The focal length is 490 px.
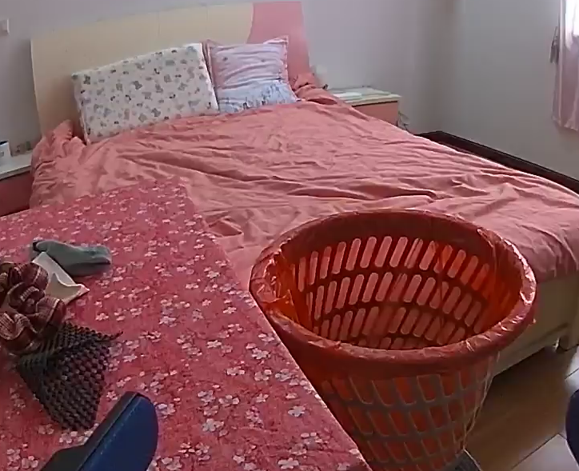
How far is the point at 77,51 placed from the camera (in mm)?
2113

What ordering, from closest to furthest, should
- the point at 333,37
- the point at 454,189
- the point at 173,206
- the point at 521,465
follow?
1. the point at 173,206
2. the point at 521,465
3. the point at 454,189
4. the point at 333,37

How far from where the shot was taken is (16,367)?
331mm

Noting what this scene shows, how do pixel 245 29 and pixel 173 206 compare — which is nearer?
pixel 173 206

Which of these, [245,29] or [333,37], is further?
[333,37]

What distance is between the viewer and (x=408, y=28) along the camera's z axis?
2.924 metres

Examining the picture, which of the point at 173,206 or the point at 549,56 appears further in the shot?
the point at 549,56

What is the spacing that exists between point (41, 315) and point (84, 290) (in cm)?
8.9

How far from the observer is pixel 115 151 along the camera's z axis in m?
1.859

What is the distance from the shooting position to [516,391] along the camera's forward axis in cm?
116.2

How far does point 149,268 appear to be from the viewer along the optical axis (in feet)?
1.571

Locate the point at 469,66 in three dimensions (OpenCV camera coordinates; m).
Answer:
(1.124, -1.104, 2.901)

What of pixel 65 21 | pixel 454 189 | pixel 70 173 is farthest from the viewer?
pixel 65 21

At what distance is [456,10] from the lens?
2.869 m

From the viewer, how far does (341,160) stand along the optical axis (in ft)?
5.192

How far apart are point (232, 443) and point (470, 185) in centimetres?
118.5

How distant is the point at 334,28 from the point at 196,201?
186.5cm

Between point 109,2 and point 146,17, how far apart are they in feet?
0.727

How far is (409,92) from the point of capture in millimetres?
3110

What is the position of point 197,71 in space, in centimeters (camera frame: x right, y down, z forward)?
(-45.7, -78.4, 226.8)

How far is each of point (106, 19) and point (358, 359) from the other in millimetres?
2383

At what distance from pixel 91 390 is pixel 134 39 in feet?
7.420

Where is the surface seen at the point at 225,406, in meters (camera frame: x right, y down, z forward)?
(-0.044, 0.109, 0.303)
